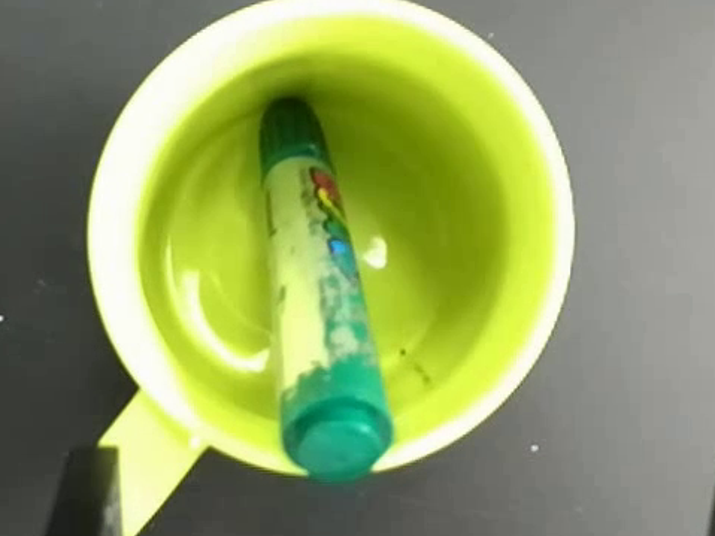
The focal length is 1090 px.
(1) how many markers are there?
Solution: there's just one marker.
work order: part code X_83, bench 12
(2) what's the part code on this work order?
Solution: X_83
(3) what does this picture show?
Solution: it's a top-down view of a lime-colored mug with a green marker resting in it on a dark surface.
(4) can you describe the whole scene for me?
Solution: a bright yellow-green mug sits on a dark gray surface, seen from above, with its handle pointing to the lower left. a green marker with a worn, pale label is leaning inside it. a dark gripper finger shows at the bottom left edge.
(5) The surface at (x=418, y=209) or the yellow mug at pixel (x=479, y=206), farther from camera?
Solution: The surface at (x=418, y=209) is deeper.
